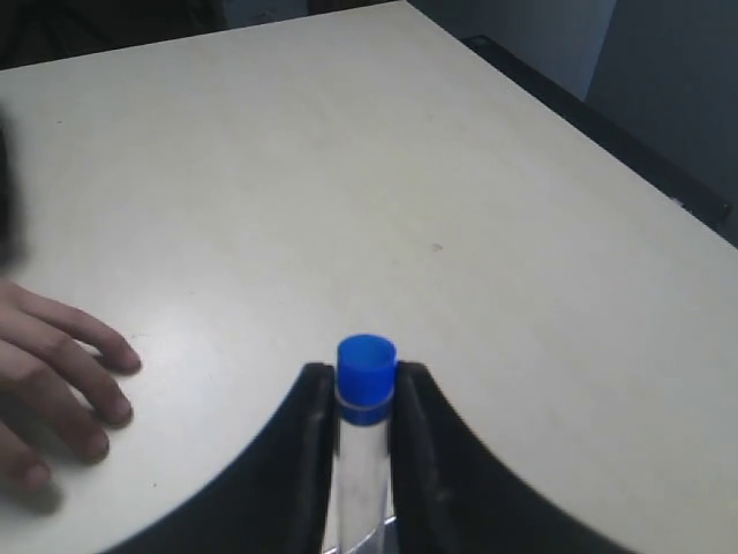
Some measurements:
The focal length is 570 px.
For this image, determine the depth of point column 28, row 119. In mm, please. It's roughly 484 millimetres from the lens.
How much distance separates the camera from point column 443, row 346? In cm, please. Around 33.4 centimetres.
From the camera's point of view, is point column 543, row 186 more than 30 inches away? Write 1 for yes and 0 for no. 0
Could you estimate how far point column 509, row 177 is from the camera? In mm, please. Close to 447 millimetres.
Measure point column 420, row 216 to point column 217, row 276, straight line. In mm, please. Close to 148 millimetres.
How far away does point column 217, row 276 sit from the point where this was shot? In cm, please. 36.7 centimetres.
